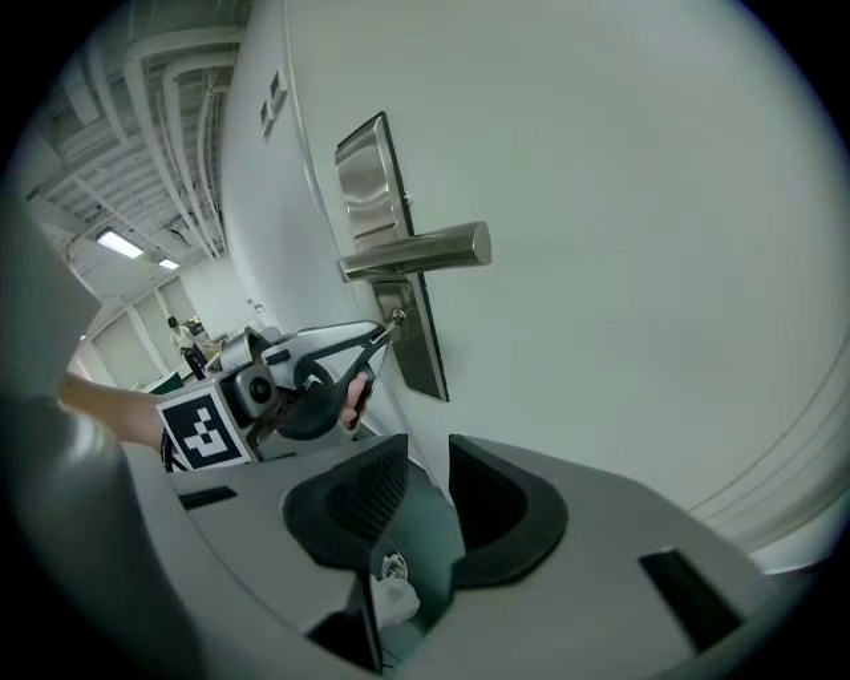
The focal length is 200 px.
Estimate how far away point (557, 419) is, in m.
0.18
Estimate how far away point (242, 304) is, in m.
3.21
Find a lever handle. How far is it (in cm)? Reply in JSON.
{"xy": [420, 249], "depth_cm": 9.8}
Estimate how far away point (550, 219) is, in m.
0.11
